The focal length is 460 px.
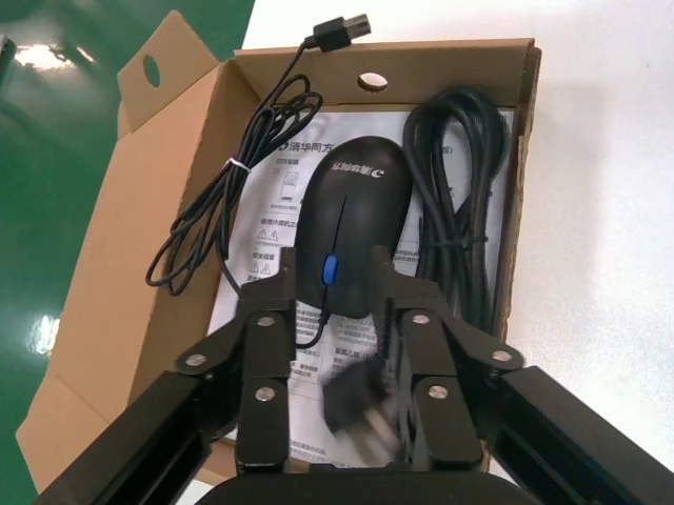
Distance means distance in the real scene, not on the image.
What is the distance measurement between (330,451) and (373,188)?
15.3 cm

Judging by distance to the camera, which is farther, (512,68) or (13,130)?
(13,130)

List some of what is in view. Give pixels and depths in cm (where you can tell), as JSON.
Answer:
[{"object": "cord coil", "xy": [453, 210]}, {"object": "mouse", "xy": [353, 215], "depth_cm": 25.9}]

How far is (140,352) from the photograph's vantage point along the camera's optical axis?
0.900 ft

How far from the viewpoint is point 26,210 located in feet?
4.353

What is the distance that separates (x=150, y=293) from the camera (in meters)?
0.286

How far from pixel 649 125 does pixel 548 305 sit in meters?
0.111

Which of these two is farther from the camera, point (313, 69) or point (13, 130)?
point (13, 130)

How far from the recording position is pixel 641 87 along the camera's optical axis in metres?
0.263

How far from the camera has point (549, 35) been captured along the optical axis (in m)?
0.288

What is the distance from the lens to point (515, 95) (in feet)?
0.866

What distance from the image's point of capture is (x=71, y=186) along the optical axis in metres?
1.316

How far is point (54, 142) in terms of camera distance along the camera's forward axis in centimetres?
136.3

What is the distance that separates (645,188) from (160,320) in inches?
11.24

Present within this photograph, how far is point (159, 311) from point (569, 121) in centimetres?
26.9

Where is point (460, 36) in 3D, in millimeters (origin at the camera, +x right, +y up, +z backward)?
(81, 142, -308)

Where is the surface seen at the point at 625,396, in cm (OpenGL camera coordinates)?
(13.8, -6.9, -22.8)
